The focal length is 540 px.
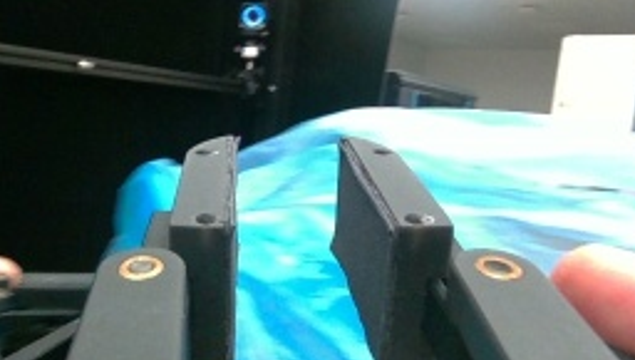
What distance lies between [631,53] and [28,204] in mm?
4715

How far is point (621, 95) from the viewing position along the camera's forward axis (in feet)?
15.101

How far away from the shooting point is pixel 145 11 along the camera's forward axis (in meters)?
1.310

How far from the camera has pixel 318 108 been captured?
1.611m

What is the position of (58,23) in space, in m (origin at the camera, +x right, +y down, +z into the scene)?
(-0.583, -0.352, 1.130)

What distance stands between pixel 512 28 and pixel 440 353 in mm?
5323

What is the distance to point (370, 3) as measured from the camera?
1529 mm

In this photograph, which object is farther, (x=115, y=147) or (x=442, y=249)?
(x=115, y=147)

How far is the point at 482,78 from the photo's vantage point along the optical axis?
5099 millimetres

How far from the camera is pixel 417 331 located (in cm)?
8.0

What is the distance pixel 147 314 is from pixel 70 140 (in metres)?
1.299

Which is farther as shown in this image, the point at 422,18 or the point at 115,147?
the point at 422,18

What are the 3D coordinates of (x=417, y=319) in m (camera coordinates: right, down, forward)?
(0.014, 0.019, 0.080)

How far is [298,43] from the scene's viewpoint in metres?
1.631

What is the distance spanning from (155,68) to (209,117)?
0.263m

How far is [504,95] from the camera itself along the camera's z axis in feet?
16.534

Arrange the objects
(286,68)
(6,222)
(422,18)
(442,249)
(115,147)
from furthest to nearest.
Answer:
(422,18), (286,68), (115,147), (6,222), (442,249)
